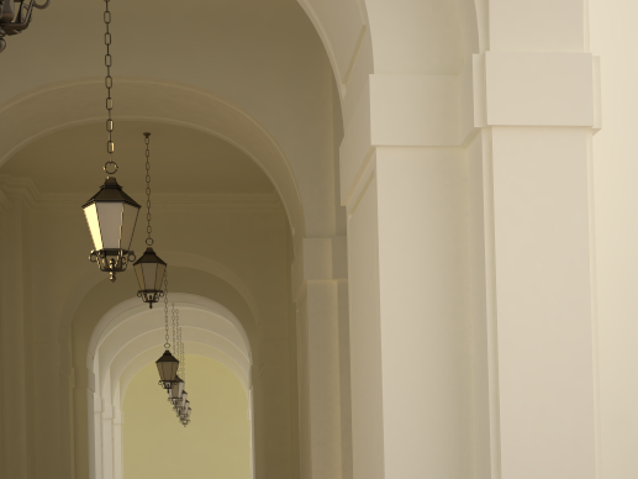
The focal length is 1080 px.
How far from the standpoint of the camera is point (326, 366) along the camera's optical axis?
10.9m

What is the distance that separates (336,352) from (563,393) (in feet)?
16.4

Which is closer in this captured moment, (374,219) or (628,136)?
(374,219)

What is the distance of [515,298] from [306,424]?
5.40 meters

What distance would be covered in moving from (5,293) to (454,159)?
42.6 ft

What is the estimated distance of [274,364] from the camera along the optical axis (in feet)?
63.5

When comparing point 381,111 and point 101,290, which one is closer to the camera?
point 381,111

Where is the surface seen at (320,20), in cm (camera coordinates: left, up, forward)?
(-1, 151, 809)

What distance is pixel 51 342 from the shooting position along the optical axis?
19017 mm

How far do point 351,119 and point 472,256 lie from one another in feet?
4.91

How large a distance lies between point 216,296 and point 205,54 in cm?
1301

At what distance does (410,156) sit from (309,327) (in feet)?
14.9

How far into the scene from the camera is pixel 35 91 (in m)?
11.4

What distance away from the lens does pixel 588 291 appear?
20.4ft

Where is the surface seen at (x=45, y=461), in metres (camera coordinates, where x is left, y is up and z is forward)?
(4.80, -3.82, 18.56)

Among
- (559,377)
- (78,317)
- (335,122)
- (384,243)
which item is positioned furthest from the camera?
(78,317)

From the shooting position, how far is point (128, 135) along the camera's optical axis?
1636 cm

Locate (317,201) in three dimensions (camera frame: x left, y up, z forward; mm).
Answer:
(12, 364, 11236)

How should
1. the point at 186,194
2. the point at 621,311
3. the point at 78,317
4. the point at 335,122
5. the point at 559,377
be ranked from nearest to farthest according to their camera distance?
the point at 559,377
the point at 621,311
the point at 335,122
the point at 186,194
the point at 78,317

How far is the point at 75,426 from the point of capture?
75.8 feet

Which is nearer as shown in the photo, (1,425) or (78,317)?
(1,425)

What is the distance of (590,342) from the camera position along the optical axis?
6153 millimetres

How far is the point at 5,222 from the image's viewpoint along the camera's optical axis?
18.4 metres
